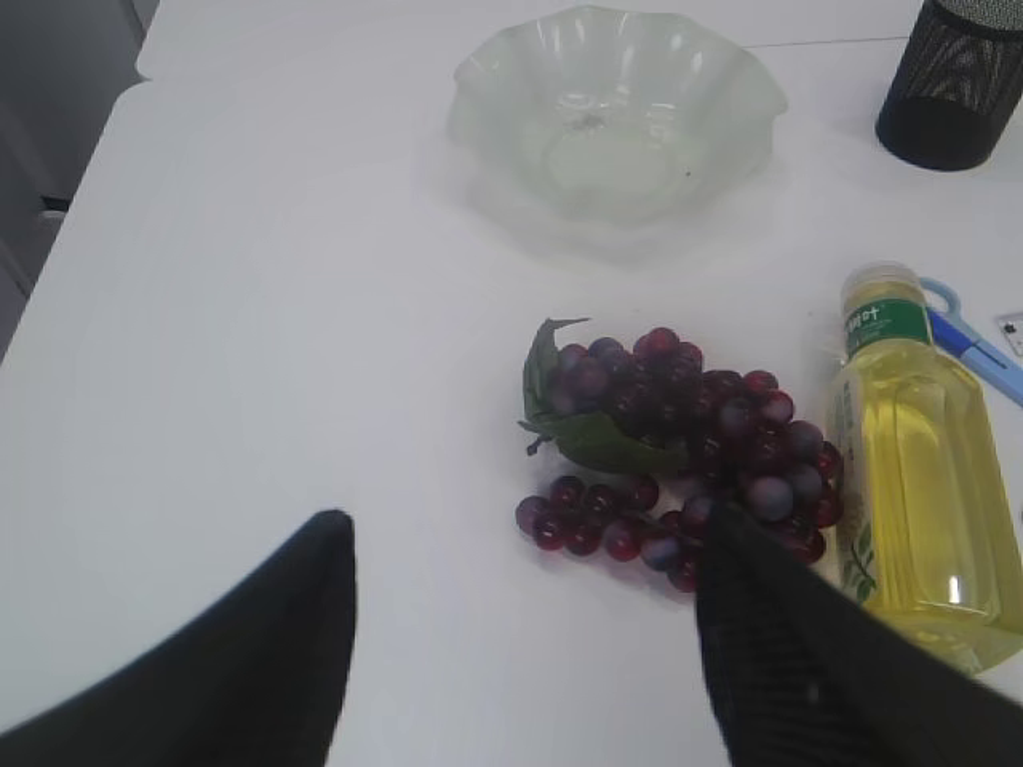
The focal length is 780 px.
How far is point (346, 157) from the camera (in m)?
0.589
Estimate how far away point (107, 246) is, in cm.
53.6
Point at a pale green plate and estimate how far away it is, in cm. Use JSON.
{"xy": [616, 96], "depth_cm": 58.7}
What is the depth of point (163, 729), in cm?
6.6
